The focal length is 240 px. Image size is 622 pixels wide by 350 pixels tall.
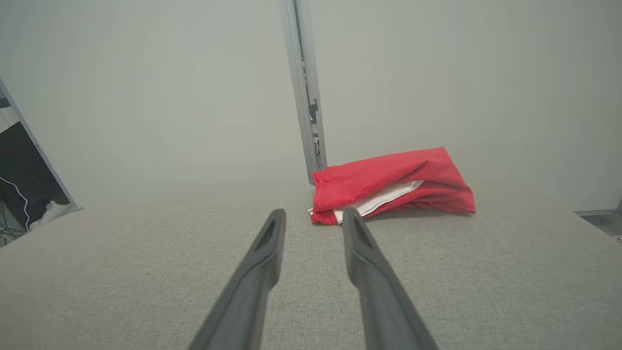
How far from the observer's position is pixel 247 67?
666 millimetres

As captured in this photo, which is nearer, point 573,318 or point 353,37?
point 573,318

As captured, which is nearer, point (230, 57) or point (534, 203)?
point (534, 203)

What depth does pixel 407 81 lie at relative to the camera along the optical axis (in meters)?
0.644

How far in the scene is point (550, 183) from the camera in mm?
709

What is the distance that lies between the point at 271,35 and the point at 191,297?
2.130 ft

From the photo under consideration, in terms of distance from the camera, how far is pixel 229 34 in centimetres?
63.5

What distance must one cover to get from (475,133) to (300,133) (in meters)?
0.509

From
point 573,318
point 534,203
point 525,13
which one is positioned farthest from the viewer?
point 525,13

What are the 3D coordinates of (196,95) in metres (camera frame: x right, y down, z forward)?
(-0.342, -0.293, 0.711)

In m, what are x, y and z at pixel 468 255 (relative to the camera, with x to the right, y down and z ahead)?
(0.166, 0.066, 0.249)

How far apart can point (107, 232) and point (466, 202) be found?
0.589 meters

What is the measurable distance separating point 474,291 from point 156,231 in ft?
1.481

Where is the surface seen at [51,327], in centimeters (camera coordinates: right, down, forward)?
(-29.3, 15.2, 25.2)

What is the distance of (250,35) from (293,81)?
0.161m

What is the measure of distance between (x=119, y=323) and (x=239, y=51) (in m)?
0.665

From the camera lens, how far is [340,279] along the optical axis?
0.248m

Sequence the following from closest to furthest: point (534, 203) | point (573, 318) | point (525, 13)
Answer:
1. point (573, 318)
2. point (534, 203)
3. point (525, 13)

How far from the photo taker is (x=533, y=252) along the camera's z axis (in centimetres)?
23.7

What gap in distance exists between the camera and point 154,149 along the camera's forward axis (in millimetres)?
798

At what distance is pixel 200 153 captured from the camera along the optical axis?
2.575 ft

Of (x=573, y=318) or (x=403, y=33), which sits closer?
(x=573, y=318)

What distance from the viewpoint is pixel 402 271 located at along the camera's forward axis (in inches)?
9.73
